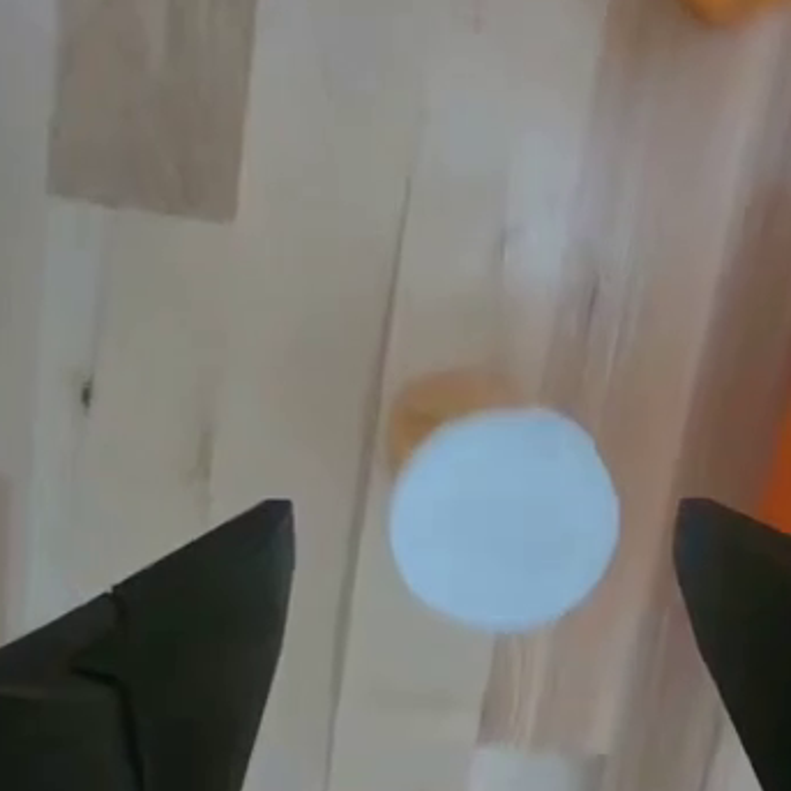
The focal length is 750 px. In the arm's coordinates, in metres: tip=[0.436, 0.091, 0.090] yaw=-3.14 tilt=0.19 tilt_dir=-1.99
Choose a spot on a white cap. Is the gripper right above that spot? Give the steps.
White cap: pixel (501, 513)
Where the gripper would land: (454, 463)
Error right in the image ≈ 0.010 m
Error up in the image ≈ -0.010 m
Image right, in the arm's axes = (cos(yaw), sin(yaw)) = (cos(-3.14), sin(-3.14)) = (-1.000, -0.002)
Image up, in the arm's axes = (-sin(yaw), cos(yaw)) = (0.002, -1.000)
Move = error right × image right + error up × image up = 0.010 × (-1.000, -0.002) + (-0.010) × (0.002, -1.000) = (-0.010, 0.010) m
Target = tip + move = (0.436, 0.091) + (-0.010, 0.010) = (0.426, 0.101) m
Length of the move = √((-0.010)² + 0.010²) = 0.014 m
Lined up (within 0.02 m)? 0.014 < 0.02, so yes
